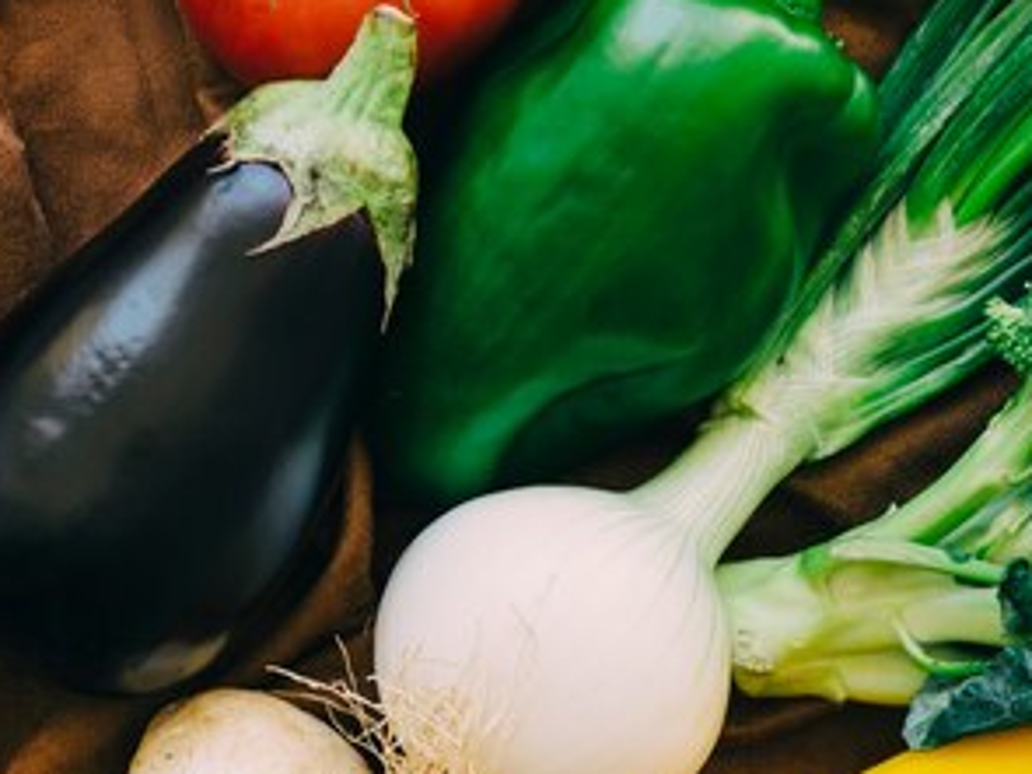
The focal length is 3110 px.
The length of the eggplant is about one hundred forty-five millimetres.
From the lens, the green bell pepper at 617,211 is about six hundred nineteen millimetres away.
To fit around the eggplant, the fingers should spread seventy-three millimetres.
